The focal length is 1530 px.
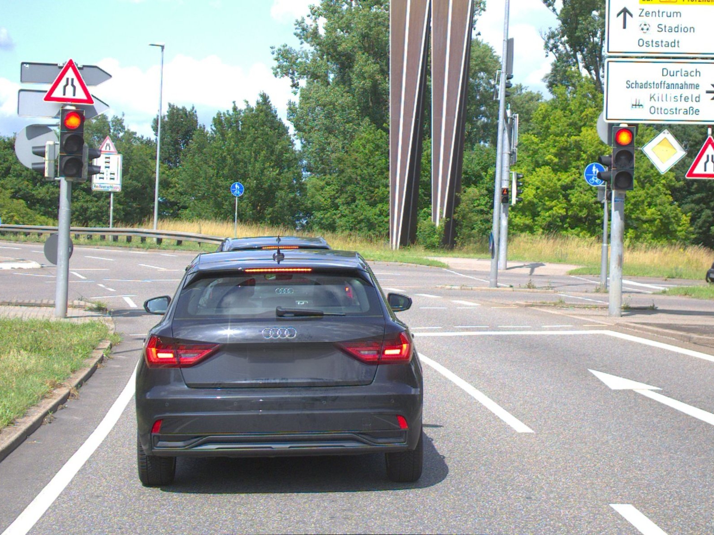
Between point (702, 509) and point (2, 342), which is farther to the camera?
point (2, 342)

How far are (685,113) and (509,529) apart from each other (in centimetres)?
1957

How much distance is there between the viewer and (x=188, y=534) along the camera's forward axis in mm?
7870

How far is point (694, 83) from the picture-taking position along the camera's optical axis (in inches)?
1041

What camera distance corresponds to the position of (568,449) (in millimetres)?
10843

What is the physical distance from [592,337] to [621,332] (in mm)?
873

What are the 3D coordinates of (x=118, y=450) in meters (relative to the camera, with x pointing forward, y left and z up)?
(10.79, 1.68, -1.29)

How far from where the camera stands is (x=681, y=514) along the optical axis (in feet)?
27.4

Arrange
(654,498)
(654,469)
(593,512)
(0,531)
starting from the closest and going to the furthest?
(0,531) < (593,512) < (654,498) < (654,469)

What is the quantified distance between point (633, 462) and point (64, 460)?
3846mm

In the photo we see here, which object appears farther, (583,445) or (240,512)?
(583,445)

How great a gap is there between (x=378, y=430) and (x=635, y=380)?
7412 mm

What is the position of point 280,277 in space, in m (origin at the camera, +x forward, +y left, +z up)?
(9.03, 0.45, -0.06)

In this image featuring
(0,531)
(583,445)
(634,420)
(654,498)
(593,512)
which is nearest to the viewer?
(0,531)

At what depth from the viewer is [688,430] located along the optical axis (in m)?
12.0

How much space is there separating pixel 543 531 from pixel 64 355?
972 cm

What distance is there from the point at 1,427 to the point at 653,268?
4598cm

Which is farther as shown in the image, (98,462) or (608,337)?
(608,337)

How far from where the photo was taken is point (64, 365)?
1534cm

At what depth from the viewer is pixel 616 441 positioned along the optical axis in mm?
11242

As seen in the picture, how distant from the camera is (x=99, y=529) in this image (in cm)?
796

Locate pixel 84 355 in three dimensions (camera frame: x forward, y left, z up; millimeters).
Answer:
(16955, 3029, -965)

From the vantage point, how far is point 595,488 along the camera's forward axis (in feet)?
29.9
